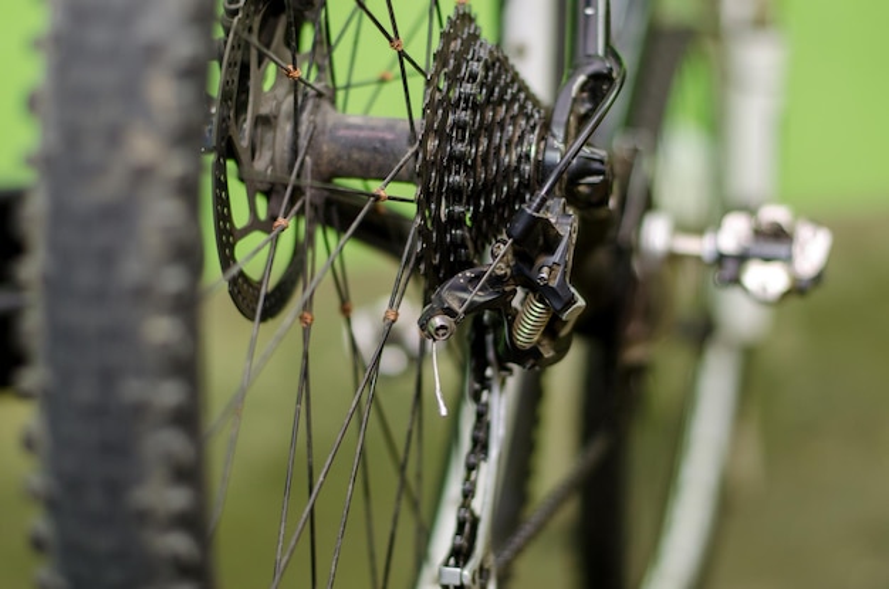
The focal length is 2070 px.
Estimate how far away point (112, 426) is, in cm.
74.6
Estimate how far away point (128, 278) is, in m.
0.737
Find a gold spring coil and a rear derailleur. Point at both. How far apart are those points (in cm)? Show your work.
Gold spring coil: pixel (530, 321), depth ≈ 94.2 cm
Rear derailleur: pixel (519, 288), depth ≈ 99.3 cm
Offset in the image plane ≈ 1.5 cm
Depth offset = 99.3 − 94.2 = 5.1 cm
Distance = √(offset in the image plane² + depth offset²) = √(1.5² + 5.1²) = 5.3 cm
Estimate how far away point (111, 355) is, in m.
0.743
